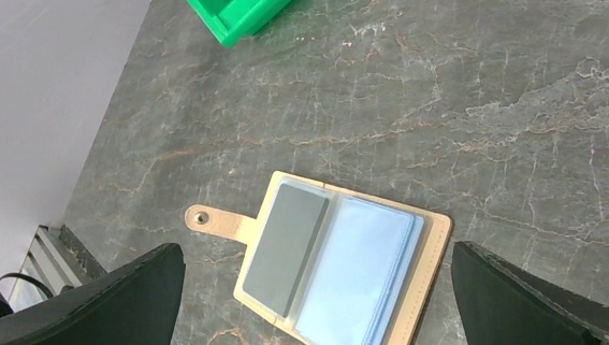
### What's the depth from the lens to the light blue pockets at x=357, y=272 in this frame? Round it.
That's 28 centimetres.

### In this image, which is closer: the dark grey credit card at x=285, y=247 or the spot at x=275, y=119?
The dark grey credit card at x=285, y=247 is closer to the camera.

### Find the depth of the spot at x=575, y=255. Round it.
Roughly 21 centimetres.

